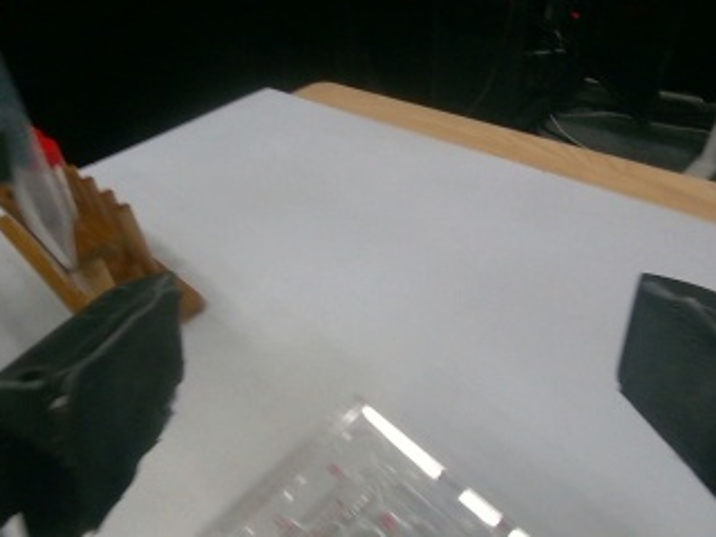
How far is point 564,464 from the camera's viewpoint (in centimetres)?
23.5

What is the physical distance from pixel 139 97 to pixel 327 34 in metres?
0.679

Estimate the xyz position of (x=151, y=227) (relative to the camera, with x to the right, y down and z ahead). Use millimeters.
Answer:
(-182, -36, 425)

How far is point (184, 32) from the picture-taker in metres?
1.175

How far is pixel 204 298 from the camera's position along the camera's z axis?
1.140ft

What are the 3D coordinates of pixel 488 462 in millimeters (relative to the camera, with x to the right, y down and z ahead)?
(64, 95, 239)

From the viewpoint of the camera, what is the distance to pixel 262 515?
159 millimetres

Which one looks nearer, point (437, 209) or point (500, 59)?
point (437, 209)

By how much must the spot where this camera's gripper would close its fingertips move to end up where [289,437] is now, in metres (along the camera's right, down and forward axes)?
(-0.044, 0.084, 0.146)

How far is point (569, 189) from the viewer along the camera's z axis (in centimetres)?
41.3

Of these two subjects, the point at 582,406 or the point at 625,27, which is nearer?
the point at 582,406

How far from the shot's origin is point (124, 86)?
43.56 inches

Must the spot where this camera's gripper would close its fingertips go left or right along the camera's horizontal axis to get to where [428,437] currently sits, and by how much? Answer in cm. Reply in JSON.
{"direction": "right", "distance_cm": 2.9}

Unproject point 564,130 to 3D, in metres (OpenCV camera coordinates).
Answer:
(0.762, -0.507, 1.798)

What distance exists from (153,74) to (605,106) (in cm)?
166.0

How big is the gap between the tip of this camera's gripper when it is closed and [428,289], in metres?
0.227

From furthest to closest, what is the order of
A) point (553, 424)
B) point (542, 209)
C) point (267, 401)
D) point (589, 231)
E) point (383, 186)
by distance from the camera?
point (383, 186)
point (542, 209)
point (589, 231)
point (267, 401)
point (553, 424)

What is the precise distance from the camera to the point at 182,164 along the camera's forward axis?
0.511m

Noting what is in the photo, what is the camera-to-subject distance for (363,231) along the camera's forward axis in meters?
0.393

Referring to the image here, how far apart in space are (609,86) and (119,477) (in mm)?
2071

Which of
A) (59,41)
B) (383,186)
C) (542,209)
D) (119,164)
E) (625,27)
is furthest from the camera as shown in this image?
(625,27)

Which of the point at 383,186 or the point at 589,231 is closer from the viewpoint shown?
the point at 589,231

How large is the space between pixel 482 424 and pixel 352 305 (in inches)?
4.56

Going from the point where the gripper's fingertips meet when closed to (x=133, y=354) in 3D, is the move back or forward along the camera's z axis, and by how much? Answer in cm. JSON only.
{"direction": "back", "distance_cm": 4.6}

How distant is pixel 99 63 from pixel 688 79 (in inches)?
77.68

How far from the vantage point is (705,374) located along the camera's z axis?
2.74 inches

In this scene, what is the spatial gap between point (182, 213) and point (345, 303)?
19.7cm
